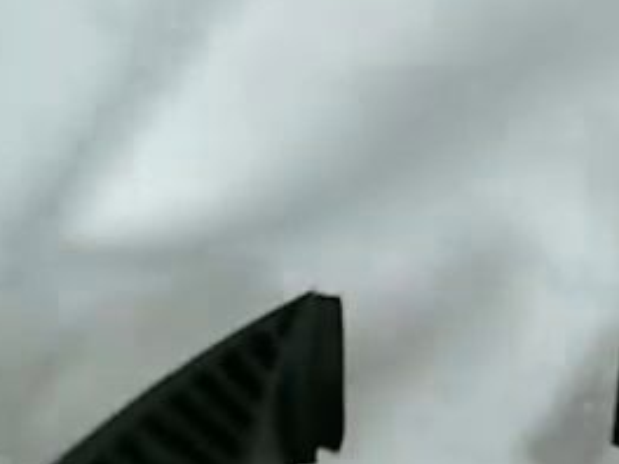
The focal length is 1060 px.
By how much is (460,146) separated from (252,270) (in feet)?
0.120

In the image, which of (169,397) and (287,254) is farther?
(287,254)

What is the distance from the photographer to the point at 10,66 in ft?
0.495

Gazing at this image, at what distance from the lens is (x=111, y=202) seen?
15.8 cm

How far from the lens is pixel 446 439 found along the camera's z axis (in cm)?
16.7

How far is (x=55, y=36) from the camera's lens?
0.489 feet

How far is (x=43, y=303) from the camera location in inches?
6.54

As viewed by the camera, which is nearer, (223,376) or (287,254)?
(223,376)

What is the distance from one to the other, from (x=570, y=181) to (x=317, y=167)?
0.120 ft

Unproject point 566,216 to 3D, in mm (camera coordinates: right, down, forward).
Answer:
(37, -2, 152)

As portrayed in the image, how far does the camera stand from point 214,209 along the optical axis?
156 mm

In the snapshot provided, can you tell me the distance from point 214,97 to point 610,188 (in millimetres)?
58

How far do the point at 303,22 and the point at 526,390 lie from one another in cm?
6.5

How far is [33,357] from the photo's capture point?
0.170 meters

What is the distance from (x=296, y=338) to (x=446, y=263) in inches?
1.53

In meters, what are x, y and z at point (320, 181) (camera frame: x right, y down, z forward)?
(0.002, -0.007, 0.153)

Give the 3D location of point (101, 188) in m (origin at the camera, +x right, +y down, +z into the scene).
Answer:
(-0.030, -0.006, 0.157)

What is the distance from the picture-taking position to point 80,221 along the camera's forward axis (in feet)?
0.523

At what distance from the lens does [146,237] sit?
0.522 ft
